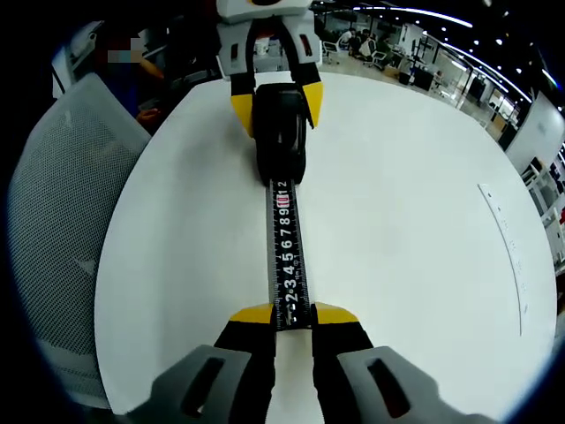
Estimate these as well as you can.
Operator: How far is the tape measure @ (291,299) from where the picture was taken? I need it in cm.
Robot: roughly 11.2 cm
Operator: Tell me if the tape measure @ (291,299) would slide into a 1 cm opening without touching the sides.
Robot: no
